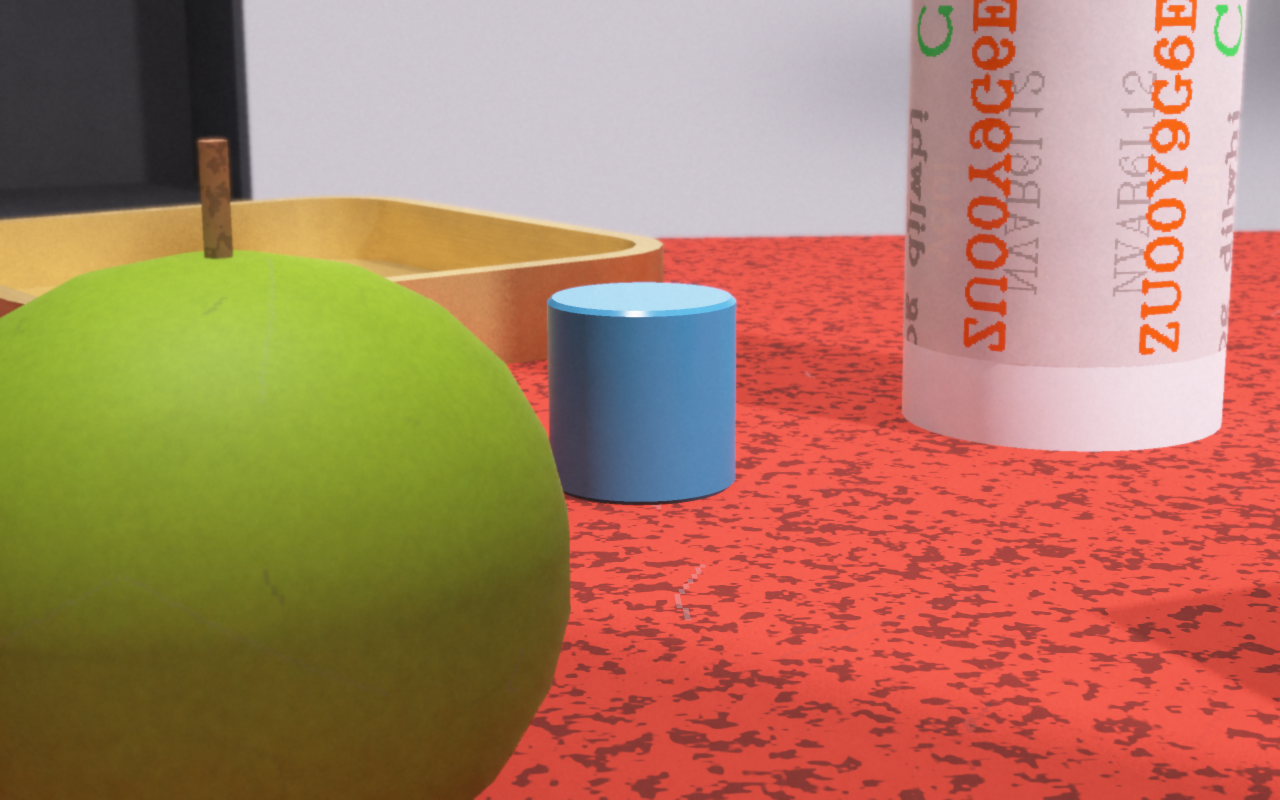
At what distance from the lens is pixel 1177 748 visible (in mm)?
205

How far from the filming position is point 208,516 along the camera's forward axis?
146 mm

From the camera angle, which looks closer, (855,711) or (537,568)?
(537,568)

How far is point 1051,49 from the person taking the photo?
1.058 ft

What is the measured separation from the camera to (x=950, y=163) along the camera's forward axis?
1.107ft

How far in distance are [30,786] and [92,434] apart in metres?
0.03

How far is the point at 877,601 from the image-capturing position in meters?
0.25

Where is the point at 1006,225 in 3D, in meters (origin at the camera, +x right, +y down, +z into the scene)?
(0.063, -0.030, 0.331)

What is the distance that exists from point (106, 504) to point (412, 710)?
1.13 inches

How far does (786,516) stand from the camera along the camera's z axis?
0.969ft

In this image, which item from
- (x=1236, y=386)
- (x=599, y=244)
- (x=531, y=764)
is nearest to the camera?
(x=531, y=764)

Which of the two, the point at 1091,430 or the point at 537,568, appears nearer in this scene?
the point at 537,568

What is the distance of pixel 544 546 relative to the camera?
164 millimetres

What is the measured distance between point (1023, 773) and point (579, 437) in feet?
0.39

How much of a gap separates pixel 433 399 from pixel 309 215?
40.5 centimetres

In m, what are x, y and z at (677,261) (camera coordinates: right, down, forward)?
(0.011, -0.041, 0.569)

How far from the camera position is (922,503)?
30.2cm
